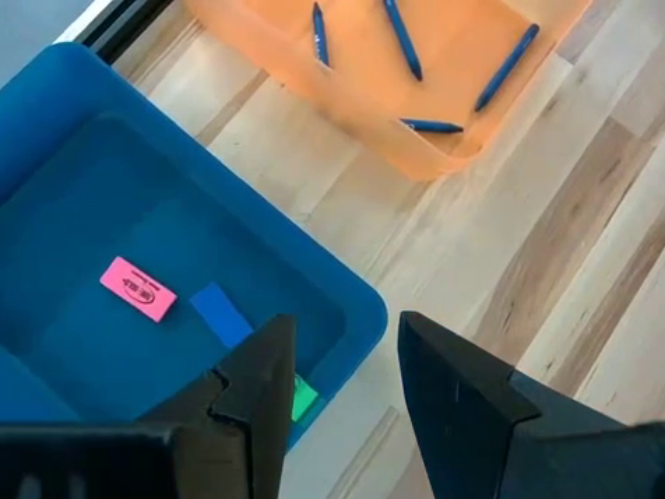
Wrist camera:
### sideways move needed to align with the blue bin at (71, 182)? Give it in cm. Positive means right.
-18.0

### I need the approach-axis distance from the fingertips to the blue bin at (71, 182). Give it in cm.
21.6

